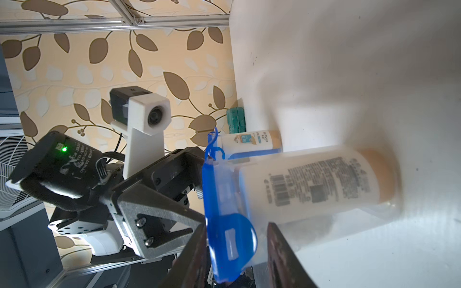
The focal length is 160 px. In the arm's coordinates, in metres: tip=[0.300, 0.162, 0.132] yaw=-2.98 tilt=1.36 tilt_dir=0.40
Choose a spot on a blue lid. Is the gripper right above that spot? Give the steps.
Blue lid: pixel (233, 239)
Spot straight below the gripper: (409, 192)
Gap right in the picture ~ 0.001 m
Gap up in the picture ~ -0.006 m
Picture right, in the arm's axes = (cos(yaw), sin(yaw)) = (cos(-2.98), sin(-2.98)) = (-0.987, -0.161)
Picture up, in the arm's axes = (-sin(yaw), cos(yaw)) = (0.161, -0.987)
Move = gap right * picture right + gap up * picture up = 0.001 * (-0.987, -0.161) + (-0.006) * (0.161, -0.987) = (-0.002, 0.006) m
Goal = tip + move = (0.300, 0.162) + (-0.002, 0.006) = (0.298, 0.168) m
Length of the move = sqrt((-0.002)**2 + 0.006**2) = 0.006 m
Lined up (within 0.02 m)? 0.006 < 0.02, so yes
